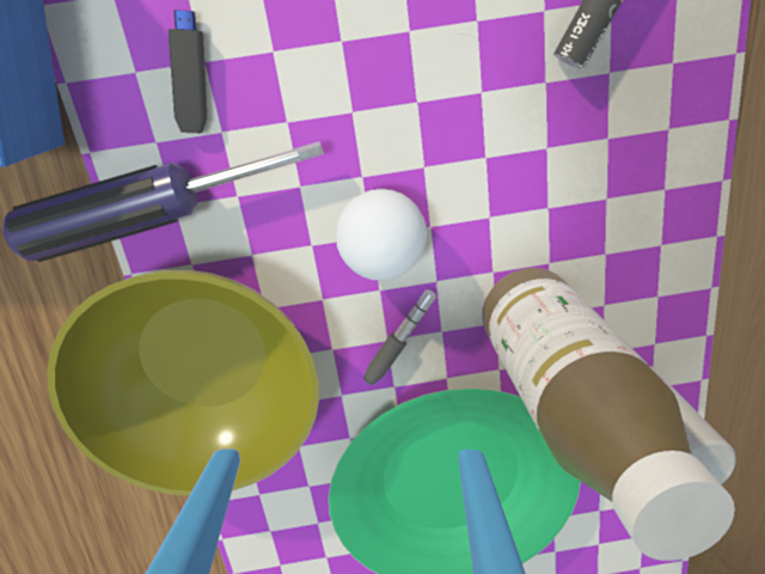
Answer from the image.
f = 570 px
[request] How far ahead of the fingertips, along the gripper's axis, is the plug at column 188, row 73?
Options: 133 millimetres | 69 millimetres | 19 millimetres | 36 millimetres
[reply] 133 millimetres
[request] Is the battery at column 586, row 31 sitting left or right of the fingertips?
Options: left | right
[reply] right
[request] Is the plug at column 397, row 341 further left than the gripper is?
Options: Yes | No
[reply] No
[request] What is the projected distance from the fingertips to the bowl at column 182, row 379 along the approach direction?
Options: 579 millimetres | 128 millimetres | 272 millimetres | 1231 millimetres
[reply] 128 millimetres
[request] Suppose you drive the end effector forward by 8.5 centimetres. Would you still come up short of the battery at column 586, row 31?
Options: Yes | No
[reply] Yes
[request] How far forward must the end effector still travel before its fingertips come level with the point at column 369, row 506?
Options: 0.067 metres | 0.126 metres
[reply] 0.126 metres
